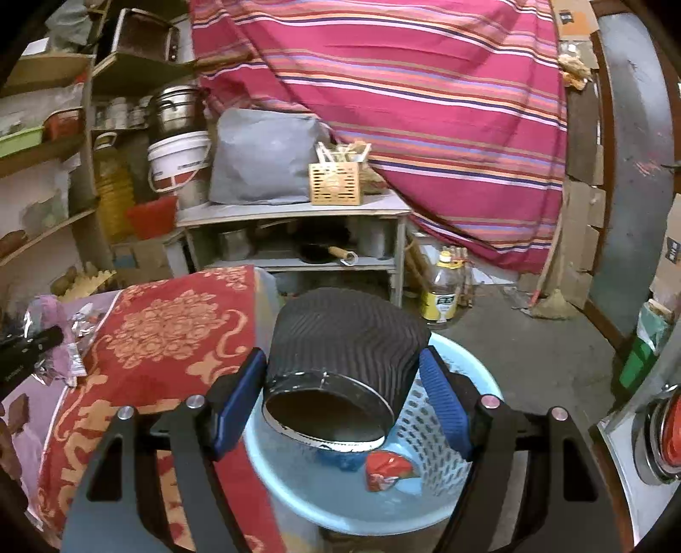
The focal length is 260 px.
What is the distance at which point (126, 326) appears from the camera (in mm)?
354

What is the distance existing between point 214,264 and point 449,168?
3.369ft

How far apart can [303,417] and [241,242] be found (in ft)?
3.02

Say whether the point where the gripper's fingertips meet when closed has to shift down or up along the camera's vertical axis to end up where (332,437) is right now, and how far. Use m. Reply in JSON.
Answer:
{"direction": "down", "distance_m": 0.034}

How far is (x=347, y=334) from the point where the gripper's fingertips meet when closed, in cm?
2.3

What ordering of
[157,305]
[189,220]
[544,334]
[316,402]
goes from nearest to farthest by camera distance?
1. [316,402]
2. [157,305]
3. [189,220]
4. [544,334]

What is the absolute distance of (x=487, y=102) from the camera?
2.686ft

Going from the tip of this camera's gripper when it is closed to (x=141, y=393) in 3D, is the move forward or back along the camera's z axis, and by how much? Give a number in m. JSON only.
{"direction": "forward", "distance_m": 0.105}

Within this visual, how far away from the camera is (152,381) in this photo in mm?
255

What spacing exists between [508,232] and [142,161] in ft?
5.96

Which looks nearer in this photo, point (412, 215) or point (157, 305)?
point (157, 305)

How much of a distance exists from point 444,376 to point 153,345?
0.40 meters

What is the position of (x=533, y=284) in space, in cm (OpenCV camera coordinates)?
(110.0, 2.9, 121.1)

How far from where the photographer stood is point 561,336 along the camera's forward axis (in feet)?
3.00

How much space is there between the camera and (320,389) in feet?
0.29

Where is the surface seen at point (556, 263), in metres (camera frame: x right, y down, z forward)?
(1.180, -0.085, 1.077)

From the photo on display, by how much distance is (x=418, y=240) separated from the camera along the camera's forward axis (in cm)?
119.7

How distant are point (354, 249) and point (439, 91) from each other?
2.588ft

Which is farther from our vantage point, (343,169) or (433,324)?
(433,324)

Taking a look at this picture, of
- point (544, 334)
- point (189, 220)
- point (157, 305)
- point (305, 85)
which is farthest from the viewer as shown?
point (544, 334)

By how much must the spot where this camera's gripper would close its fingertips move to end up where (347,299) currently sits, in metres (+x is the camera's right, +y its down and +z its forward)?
(0.002, -0.026, 0.001)

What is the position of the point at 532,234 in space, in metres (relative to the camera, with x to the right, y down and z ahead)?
(1.002, -0.235, 1.095)

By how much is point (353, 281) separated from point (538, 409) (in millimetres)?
905

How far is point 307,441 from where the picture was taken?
4.19 inches

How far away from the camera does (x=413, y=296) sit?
1192 mm

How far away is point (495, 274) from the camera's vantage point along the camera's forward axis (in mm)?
1306

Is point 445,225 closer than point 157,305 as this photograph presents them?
No
